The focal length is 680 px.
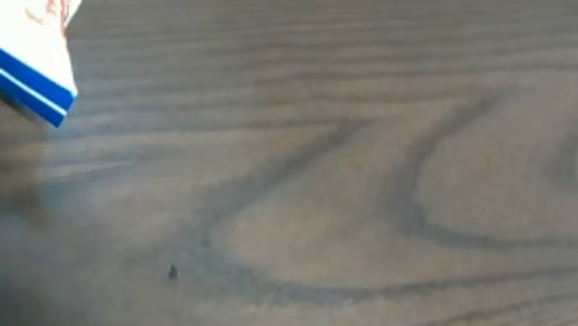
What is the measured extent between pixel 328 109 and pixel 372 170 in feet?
0.103

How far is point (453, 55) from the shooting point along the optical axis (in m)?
0.347

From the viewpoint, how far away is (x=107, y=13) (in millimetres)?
267

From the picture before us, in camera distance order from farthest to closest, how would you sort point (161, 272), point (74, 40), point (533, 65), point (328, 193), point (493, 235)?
point (533, 65) > point (493, 235) > point (328, 193) > point (74, 40) > point (161, 272)

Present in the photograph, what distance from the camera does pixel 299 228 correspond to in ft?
0.872

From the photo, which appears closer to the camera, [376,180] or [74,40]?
[74,40]

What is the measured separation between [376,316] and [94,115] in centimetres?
13.0

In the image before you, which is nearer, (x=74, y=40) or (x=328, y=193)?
(x=74, y=40)

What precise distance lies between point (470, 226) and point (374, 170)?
49 mm

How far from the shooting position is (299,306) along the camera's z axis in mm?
252

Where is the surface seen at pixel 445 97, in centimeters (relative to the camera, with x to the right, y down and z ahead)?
(7.0, -3.0, 33.3)

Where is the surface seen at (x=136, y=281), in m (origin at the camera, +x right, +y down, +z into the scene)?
(-0.052, 0.040, 0.227)

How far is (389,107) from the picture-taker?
0.314 metres

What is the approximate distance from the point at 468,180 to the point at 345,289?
0.284 ft

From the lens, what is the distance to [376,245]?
0.916ft

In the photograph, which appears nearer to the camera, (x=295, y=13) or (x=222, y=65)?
(x=222, y=65)

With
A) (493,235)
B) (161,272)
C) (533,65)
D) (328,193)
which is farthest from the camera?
(533,65)

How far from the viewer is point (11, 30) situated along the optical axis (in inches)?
7.43

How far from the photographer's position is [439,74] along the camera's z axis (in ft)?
1.105

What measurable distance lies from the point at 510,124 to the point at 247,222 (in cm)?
15.2

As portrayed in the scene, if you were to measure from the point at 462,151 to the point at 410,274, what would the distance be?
71 mm

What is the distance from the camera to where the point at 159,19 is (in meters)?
0.277

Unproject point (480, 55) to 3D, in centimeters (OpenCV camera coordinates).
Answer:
(9.1, -5.2, 35.6)
